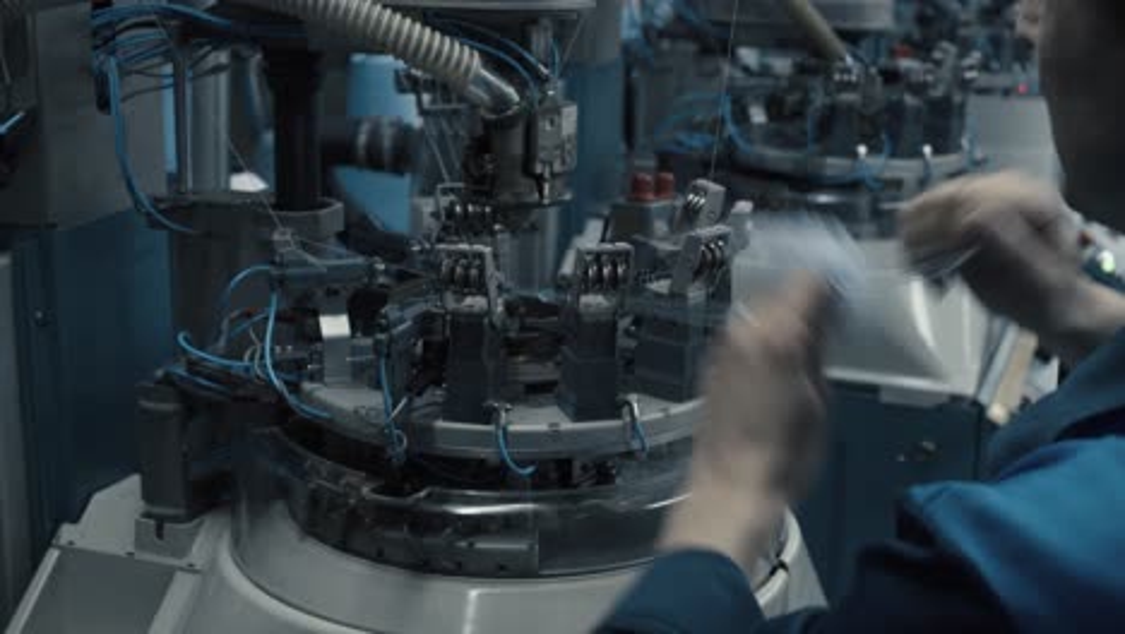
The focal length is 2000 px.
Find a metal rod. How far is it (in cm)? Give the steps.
Location: (183, 123)
Endpoints: (179, 54), (183, 193)
Apparent span = sqrt((183 - 179)^2 + (193 - 54)^2) = 139 px
Physical span ≈ 13.7 cm
Distance from the camera = focal length * physical span / apparent span = 2000 * 13.7 / 139 = 197.1 cm
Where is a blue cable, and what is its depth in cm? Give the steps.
Location: (126, 154)
Endpoints: (106, 58), (169, 229)
Apparent span = sqrt((169 - 106)^2 + (229 - 58)^2) = 182 px
Physical span ≈ 17.3 cm
Distance from the camera = focal length * physical span / apparent span = 2000 * 17.3 / 182 = 190.1 cm
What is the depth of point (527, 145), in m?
1.774
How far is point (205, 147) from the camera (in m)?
2.192
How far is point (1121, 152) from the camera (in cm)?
126.8
